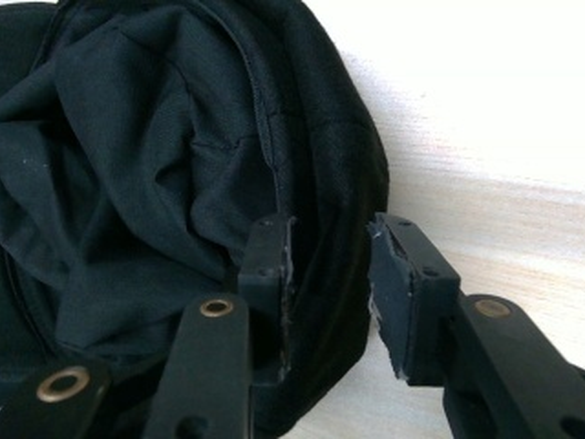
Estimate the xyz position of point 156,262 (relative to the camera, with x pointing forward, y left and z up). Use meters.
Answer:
(0.166, 0.057, -0.018)

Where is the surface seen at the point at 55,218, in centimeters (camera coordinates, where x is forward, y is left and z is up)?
(19.1, 11.4, 0.0)

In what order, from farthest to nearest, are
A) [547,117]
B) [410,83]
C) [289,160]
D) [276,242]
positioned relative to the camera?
1. [410,83]
2. [547,117]
3. [289,160]
4. [276,242]

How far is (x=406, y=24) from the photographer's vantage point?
0.17 meters

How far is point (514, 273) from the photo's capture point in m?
0.15

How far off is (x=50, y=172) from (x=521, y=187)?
0.21 metres

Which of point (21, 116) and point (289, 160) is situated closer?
point (289, 160)

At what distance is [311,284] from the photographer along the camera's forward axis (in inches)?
4.18

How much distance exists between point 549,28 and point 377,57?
0.07m

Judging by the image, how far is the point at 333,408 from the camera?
18.3 centimetres

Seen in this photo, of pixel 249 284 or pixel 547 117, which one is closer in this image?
pixel 249 284

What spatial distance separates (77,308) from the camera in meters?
0.16

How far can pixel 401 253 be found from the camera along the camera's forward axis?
0.276 feet

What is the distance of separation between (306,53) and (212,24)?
0.140ft

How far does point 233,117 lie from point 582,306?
14.7 cm

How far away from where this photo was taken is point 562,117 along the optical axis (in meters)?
0.15

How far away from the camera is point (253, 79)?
5.10 inches
